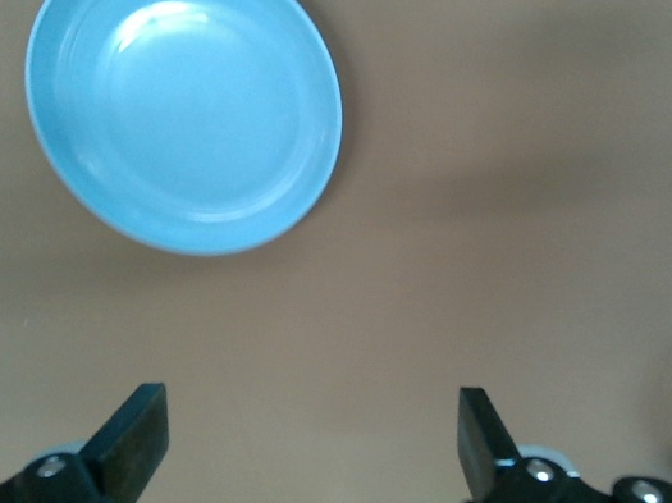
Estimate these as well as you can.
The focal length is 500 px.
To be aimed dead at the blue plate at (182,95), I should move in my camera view up.
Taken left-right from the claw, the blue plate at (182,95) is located 97mm left.
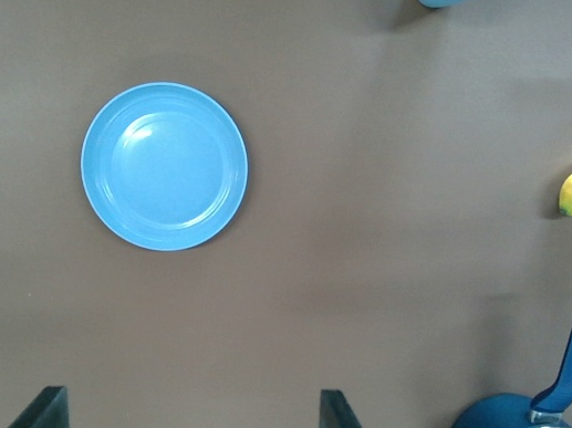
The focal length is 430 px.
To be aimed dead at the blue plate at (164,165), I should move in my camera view up.
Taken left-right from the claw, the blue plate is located 61mm left.
